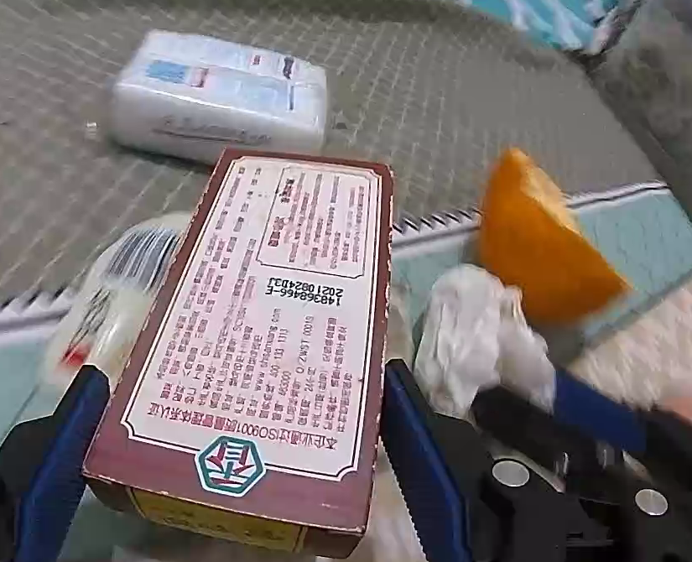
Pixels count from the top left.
What distance is there between the surface at (577, 93) and the surface at (673, 132)? (Unit: inches)
Answer: 8.1 inches
Has the surface at (283, 387) got more than 3 inches of space between it and the camera?
Answer: yes
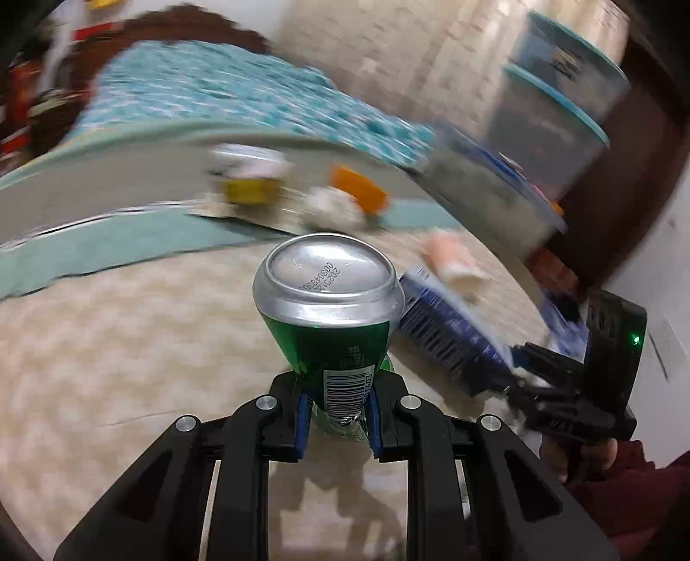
What distance is there between the surface at (130, 385) and the surface at (471, 352)? (Unit: inches)
Answer: 9.5 inches
Has the surface at (146, 204) got more than 7.3 inches of space between it and the camera?
Answer: yes
